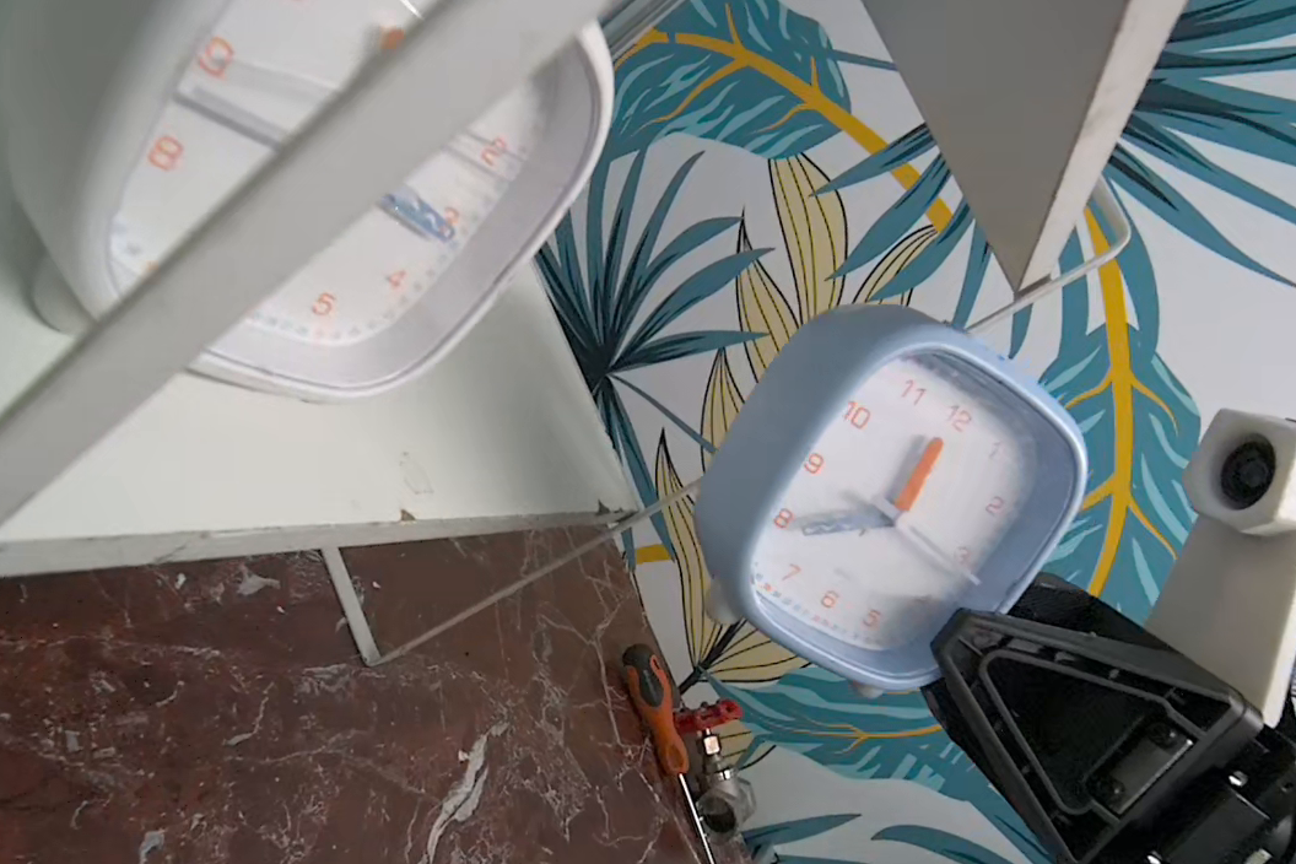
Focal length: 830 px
If the clock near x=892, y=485 were knocked straight sideways toward the closer of the photo's left and right edges, which edge would it head for, right or left?
Answer:
right
Dragging the clock to the right in the image: toward the centre or away from the centre?
Answer:
away from the centre
